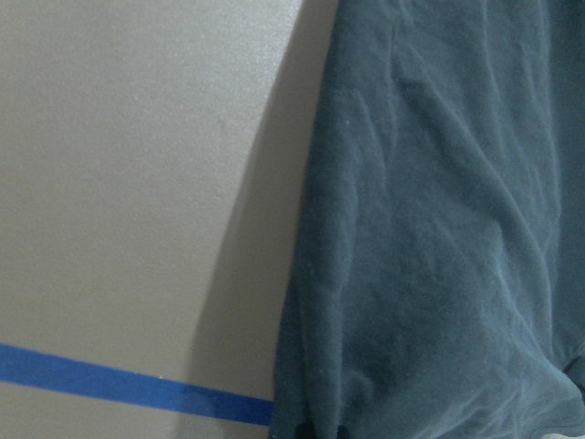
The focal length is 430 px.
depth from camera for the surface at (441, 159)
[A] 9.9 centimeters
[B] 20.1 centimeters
[B] 20.1 centimeters
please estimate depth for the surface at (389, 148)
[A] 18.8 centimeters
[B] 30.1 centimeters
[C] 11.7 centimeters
[A] 18.8 centimeters
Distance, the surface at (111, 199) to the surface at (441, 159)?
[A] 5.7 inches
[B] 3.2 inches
[A] 5.7 inches
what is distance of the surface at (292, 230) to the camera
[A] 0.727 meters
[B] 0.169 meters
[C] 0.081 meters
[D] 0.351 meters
[B] 0.169 meters
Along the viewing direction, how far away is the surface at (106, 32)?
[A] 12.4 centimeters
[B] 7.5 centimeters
[A] 12.4 centimeters
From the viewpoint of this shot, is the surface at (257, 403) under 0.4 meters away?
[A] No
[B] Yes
[B] Yes
